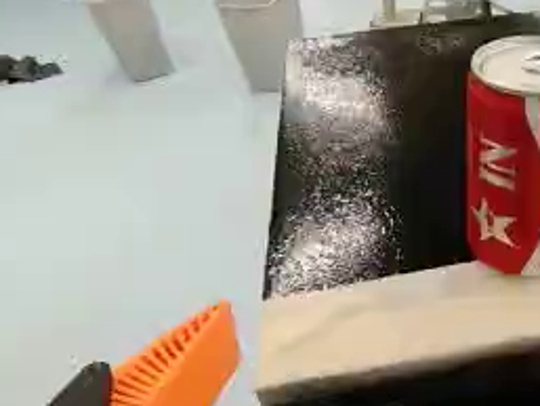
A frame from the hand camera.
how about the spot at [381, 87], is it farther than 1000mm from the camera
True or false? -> False.
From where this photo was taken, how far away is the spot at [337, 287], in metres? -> It's about 0.271m away.
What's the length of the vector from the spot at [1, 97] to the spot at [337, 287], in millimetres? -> About 2779mm, straight-line.
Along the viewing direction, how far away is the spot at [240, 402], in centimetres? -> 114.0cm, roughly.
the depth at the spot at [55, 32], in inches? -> Around 132.1in.
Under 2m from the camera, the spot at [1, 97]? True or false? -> False.
